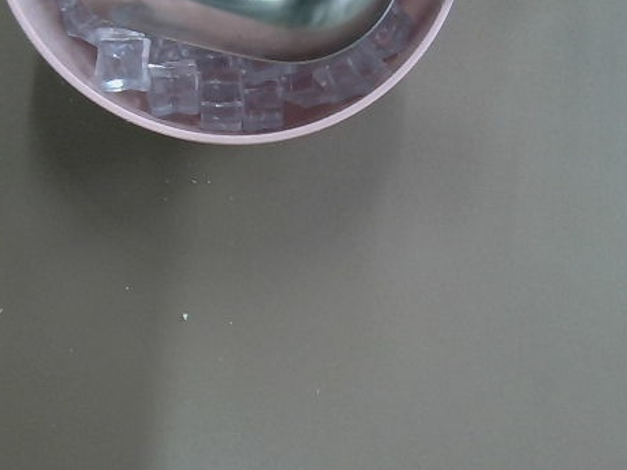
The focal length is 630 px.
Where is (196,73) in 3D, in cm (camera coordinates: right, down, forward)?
(-5.5, -7.6, 29.3)

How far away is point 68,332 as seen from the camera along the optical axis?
336 millimetres

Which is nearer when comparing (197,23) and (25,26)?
(25,26)

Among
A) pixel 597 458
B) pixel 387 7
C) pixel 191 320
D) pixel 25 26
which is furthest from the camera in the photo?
pixel 597 458

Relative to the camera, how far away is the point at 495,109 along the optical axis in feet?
1.21

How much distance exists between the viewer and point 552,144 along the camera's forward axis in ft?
1.22

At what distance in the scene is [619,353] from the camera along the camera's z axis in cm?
37.2

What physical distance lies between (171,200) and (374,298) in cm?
12.6

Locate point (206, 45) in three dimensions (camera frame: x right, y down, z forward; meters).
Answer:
(-0.047, -0.084, 0.276)

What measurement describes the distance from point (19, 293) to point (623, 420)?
34.5 cm

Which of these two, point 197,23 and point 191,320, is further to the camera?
point 191,320

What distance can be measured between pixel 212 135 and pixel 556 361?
0.24 m

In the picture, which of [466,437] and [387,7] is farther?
[466,437]

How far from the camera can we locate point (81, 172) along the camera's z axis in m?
0.34

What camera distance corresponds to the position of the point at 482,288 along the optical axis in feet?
1.19

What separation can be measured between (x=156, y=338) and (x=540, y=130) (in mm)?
248

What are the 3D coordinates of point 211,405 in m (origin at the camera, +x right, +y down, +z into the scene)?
(-0.056, 0.093, 0.344)

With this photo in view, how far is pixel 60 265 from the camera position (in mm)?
337

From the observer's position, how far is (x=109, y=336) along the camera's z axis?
13.34 inches

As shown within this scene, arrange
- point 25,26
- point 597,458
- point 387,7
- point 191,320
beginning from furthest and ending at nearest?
point 597,458 → point 191,320 → point 387,7 → point 25,26

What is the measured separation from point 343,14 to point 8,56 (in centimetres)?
19.5

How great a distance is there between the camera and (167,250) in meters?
0.34

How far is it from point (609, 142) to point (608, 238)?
0.06 m
